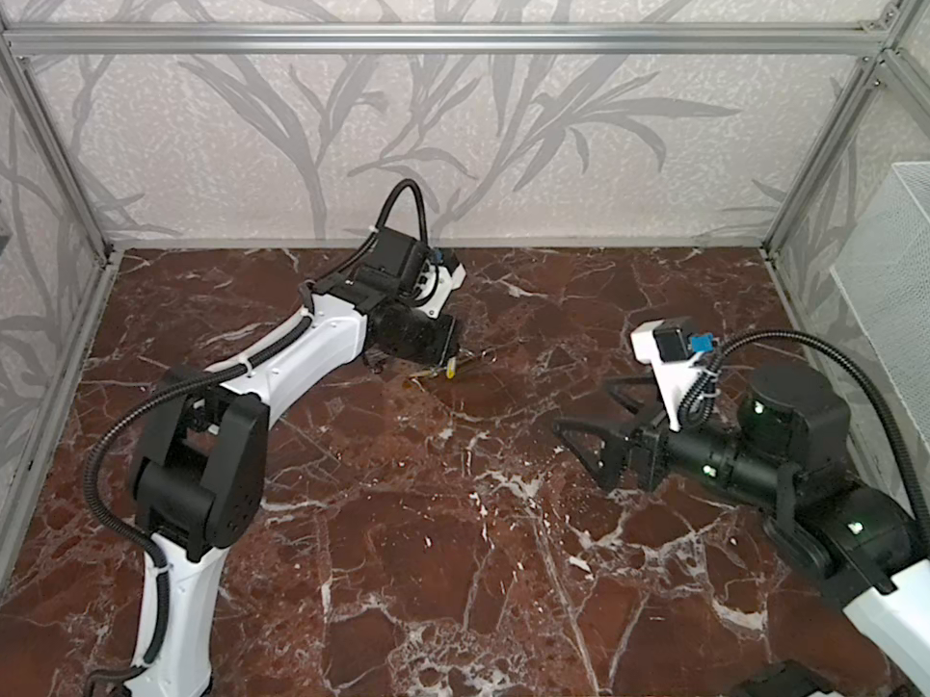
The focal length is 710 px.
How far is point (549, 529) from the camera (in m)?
0.914
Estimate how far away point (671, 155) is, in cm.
115.8
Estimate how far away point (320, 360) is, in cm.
65.8
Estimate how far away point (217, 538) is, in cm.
54.4
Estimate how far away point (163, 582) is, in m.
0.584
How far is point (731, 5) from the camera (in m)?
0.965
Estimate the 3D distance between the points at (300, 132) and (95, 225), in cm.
40.8
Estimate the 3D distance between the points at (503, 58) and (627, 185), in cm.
33.1
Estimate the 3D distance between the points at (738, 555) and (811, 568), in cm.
41.8
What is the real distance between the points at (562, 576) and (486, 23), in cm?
73.5
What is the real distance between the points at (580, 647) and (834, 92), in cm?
87.4
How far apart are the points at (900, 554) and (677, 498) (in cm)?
45.2
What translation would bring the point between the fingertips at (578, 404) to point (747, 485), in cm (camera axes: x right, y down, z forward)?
11.0, 5.0, -11.9
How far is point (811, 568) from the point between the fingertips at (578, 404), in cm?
24.5
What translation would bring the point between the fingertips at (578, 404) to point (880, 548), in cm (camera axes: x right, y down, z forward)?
16.5, 7.4, -20.0
